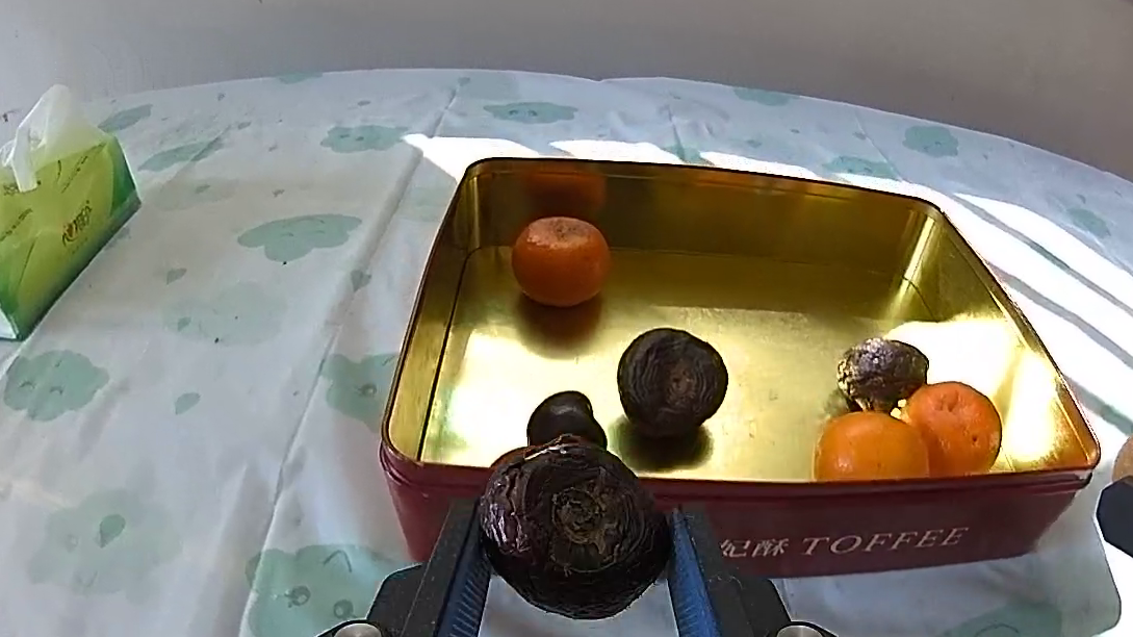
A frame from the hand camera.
Prompt: Along the viewing direction, how far away is the dark wrinkled fruit at pixel (x=569, y=527) in cm? Number only.
Response: 10.6

Prompt: teleop here, will the dark wrinkled fruit at pixel (x=569, y=527) fit between the pads at 1 centimeter open? (Y/N)
Response: N

Prompt: Distance from the dark wrinkled fruit at pixel (x=569, y=527) to the soft green tissue pack at pixel (x=54, y=193) in cm? Number only.
Response: 35.6

